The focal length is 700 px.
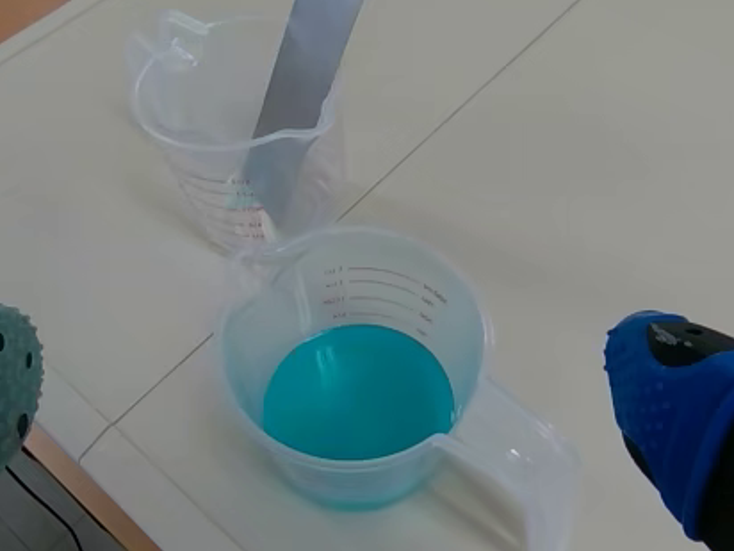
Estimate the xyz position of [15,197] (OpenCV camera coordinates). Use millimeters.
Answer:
(-198, -44, 399)

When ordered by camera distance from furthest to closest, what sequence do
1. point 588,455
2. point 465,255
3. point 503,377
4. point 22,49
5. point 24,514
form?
point 24,514, point 22,49, point 465,255, point 503,377, point 588,455

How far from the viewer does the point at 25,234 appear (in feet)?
1.257

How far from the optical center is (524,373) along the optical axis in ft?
1.057

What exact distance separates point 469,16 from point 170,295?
0.271m

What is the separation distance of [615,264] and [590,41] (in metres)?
0.173

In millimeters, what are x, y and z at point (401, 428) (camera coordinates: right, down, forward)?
(15, 64, 288)

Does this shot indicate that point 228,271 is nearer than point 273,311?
No

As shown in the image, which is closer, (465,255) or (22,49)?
(465,255)

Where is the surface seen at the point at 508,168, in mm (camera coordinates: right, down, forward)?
(79, -59, 393)

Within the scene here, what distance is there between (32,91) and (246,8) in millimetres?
148

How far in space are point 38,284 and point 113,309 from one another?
1.80 inches

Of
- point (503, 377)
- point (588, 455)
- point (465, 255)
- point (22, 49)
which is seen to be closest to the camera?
point (588, 455)

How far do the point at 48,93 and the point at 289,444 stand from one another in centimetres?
29.6

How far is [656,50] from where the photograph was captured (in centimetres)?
44.0

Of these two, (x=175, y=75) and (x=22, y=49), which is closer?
(x=175, y=75)

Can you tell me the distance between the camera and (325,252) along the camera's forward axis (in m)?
0.266

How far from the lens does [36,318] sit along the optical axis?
1.156 feet

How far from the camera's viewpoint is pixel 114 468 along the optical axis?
0.305 meters

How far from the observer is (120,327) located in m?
0.347

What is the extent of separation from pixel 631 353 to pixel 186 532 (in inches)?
9.34

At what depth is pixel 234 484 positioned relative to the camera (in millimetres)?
298

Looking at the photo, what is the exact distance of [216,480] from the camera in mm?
300
